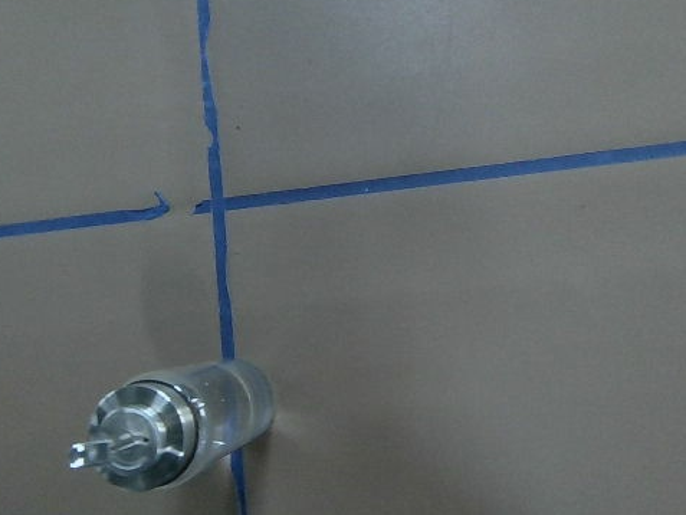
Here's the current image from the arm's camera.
1. How far off is the spot at (233, 64) from whoever took this picture (centimeters)?
It's about 50.5 centimetres away.
2. The spot at (587, 154) is less than 30 centimetres from camera, true?
No
3. Measure how far the spot at (567, 445) and the spot at (590, 286) are from each other. Answer in centimeters.
Close to 10.9 centimetres.
4. Please report the distance between the lens and the spot at (590, 286). Answer in centimeters.
Approximately 46.5 centimetres.
